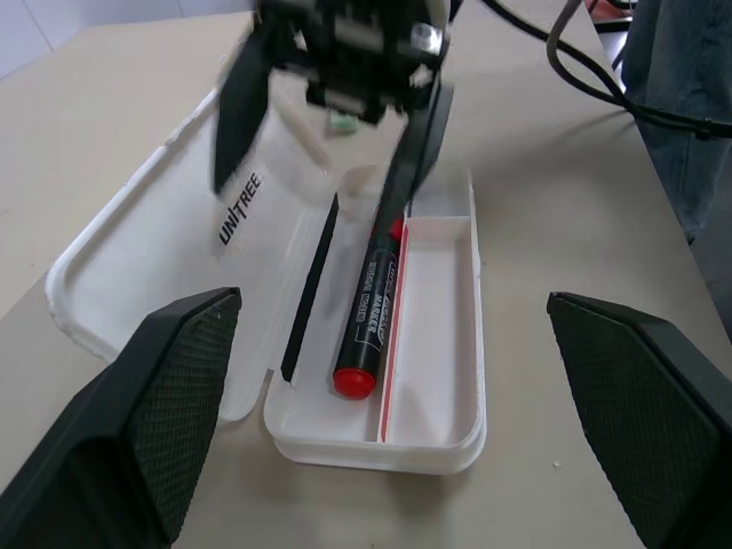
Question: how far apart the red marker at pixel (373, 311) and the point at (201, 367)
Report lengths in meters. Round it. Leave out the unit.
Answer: 0.13

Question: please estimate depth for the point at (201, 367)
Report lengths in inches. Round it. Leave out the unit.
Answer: 3

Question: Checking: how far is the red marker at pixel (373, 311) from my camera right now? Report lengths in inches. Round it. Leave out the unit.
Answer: 8

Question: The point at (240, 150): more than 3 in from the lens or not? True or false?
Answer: true

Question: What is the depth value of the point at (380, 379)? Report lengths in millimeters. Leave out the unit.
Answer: 195

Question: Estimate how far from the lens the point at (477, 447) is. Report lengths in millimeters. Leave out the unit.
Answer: 162

